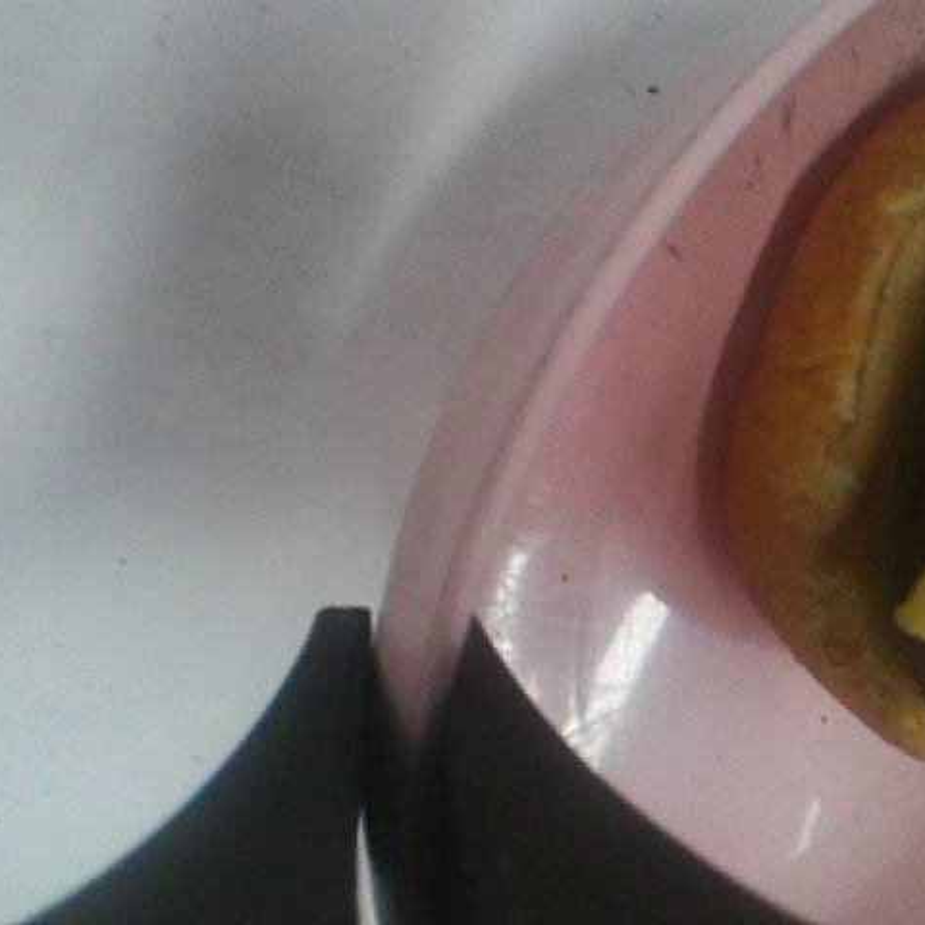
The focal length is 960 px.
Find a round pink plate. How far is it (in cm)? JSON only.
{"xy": [621, 484], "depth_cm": 12.1}
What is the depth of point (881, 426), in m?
0.11
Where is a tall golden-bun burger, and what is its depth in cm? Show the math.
Location: (823, 444)
Endpoints: (865, 137), (865, 721)
Size in the image = 721 - 137 = 584 px
Real size ~ 7.4 cm
Distance = focal length * real size / size in the image = 960 * 7.4 / 584 = 12.2 cm
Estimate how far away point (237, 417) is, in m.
0.18
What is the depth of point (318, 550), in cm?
19.4
